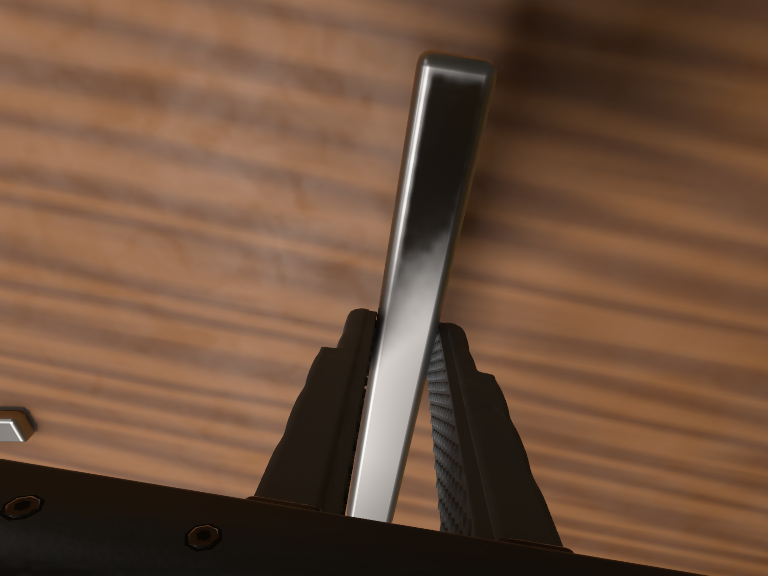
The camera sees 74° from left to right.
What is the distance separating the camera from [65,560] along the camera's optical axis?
60mm

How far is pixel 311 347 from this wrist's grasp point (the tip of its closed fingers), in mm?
112

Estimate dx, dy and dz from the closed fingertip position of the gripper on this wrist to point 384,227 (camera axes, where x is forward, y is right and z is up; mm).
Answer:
(54, -7, 54)

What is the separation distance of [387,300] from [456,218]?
40mm

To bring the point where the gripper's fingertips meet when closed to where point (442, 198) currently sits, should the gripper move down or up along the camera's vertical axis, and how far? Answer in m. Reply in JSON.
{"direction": "up", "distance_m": 0.052}

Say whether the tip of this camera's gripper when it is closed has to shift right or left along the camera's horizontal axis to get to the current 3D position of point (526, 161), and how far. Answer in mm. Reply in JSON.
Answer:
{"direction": "right", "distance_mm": 59}

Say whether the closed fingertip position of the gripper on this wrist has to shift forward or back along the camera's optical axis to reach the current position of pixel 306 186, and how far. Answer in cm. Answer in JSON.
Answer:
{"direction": "forward", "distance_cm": 4.6}

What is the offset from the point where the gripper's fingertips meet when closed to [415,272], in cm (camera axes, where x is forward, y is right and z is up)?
(-2.8, 0.4, 2.8)

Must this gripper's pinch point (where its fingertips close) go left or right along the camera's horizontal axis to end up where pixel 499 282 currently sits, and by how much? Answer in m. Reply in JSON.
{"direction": "right", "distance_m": 0.054}

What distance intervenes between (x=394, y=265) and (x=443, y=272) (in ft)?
0.057

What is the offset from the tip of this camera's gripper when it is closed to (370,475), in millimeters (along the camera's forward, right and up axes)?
(29, -14, -65)

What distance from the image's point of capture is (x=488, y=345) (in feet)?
0.961

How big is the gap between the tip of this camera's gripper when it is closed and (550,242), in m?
0.103

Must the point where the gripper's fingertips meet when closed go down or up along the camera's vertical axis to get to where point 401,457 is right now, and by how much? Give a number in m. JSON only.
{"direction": "down", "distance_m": 0.054}

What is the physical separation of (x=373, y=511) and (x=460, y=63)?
0.673 ft

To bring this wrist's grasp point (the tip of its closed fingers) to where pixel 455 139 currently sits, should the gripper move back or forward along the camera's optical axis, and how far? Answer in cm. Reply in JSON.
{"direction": "back", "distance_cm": 5.2}

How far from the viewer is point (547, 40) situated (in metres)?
0.211

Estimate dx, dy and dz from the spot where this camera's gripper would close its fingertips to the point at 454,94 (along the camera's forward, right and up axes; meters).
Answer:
(-0.059, 0.013, 0.079)

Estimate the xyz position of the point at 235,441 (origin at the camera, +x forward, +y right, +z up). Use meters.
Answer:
(0.353, -0.104, -0.107)

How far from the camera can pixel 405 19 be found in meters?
0.212
